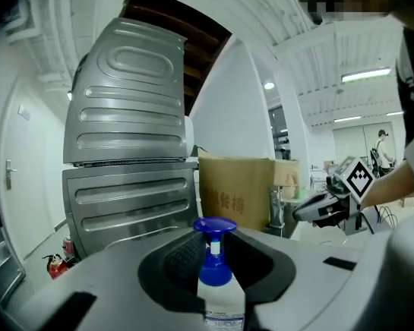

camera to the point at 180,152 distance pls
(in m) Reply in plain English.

Estimated at 0.488 m.

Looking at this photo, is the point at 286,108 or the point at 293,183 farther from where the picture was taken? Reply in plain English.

The point at 286,108 sits farther back.

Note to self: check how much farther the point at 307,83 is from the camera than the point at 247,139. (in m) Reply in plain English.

Estimated 0.558 m.

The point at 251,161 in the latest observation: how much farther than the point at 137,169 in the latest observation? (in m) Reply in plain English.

0.118 m, approximately.

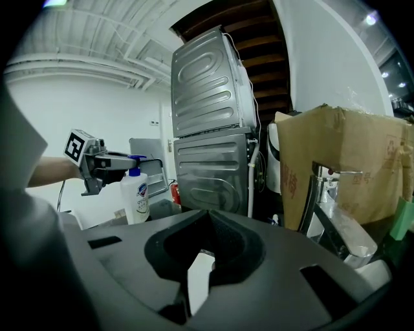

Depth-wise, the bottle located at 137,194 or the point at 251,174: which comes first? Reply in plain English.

The bottle located at 137,194, it seems.

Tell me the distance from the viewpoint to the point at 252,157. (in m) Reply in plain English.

About 0.466 m.

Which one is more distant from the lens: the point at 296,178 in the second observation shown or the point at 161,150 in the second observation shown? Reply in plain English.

The point at 161,150 in the second observation shown sits farther back.

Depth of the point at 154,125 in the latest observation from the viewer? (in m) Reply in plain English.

It's roughly 1.923 m from the lens.

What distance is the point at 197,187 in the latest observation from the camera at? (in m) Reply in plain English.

0.625 m from the camera.

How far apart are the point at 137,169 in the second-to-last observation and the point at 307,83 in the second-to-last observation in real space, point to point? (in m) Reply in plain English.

Close to 3.361 m.

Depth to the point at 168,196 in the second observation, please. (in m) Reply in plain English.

It's roughly 1.752 m from the lens.

